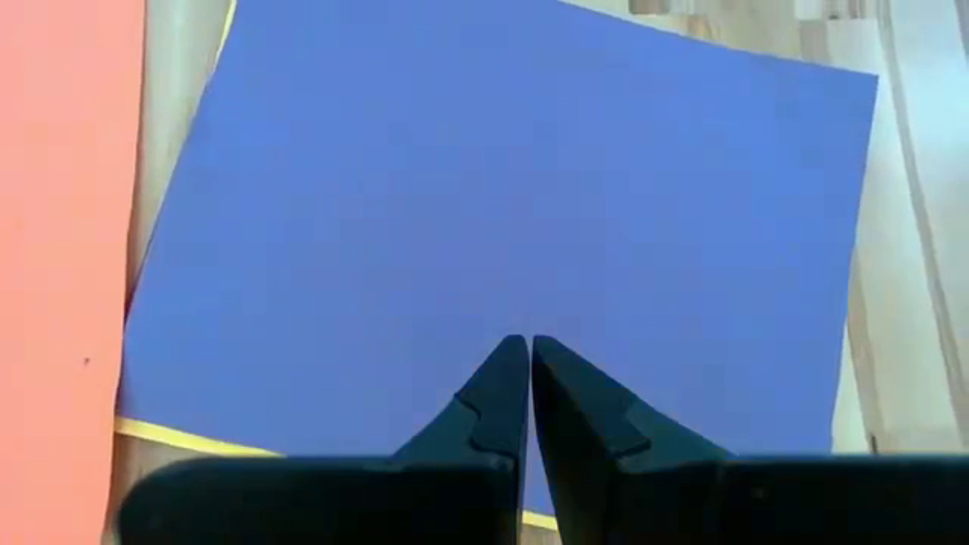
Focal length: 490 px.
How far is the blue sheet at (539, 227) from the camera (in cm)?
22.6
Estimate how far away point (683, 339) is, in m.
0.219
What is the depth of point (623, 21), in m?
0.242
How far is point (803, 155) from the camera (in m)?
0.237
